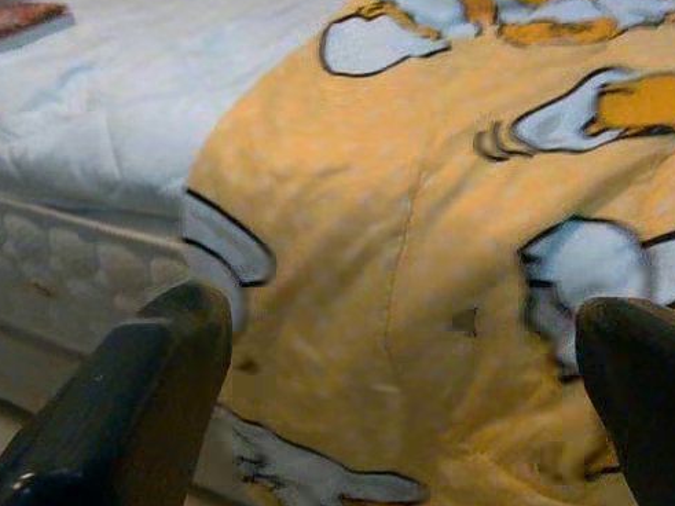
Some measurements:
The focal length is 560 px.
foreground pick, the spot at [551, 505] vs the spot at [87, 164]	the spot at [551, 505]
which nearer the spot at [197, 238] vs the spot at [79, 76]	the spot at [197, 238]
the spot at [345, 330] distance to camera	44.0 cm
